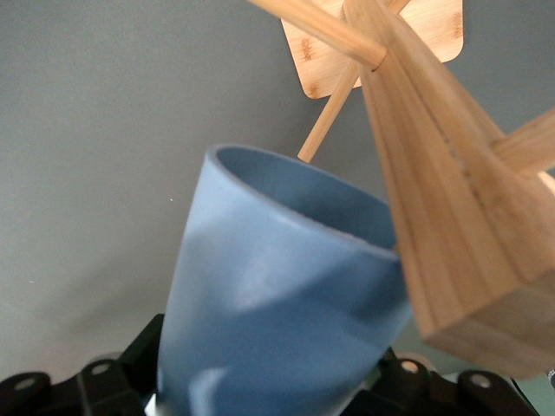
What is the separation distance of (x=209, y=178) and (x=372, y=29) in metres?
0.14

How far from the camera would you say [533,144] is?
7.4 cm

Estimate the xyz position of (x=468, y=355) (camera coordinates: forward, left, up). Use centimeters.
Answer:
(7.0, -4.0, -3.1)

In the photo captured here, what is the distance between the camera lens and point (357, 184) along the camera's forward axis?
445 millimetres

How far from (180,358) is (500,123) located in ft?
1.34

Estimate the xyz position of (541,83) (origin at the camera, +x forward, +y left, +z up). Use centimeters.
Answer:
(34.1, -26.9, 12.9)

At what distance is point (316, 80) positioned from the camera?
0.35 meters

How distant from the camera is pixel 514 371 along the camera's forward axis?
73 millimetres

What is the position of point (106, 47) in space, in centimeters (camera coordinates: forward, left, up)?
(36.7, 19.2, 17.9)

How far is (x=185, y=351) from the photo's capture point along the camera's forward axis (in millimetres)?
101

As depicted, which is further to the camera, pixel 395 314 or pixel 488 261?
pixel 395 314

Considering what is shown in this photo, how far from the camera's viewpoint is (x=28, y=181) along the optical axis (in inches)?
20.01

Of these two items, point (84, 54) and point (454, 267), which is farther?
point (84, 54)

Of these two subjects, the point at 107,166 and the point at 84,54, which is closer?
the point at 84,54

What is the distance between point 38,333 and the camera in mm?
825

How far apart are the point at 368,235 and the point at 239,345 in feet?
0.25

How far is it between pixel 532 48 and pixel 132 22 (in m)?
0.40

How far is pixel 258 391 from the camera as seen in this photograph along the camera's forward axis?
0.315 ft

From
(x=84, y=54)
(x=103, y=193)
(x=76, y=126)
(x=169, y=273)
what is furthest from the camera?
(x=169, y=273)

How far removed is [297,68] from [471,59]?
0.576 feet

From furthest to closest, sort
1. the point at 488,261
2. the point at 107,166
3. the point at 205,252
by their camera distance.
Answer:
the point at 107,166, the point at 205,252, the point at 488,261

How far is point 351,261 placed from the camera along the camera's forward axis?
0.08 metres

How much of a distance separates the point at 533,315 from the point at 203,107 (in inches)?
15.44
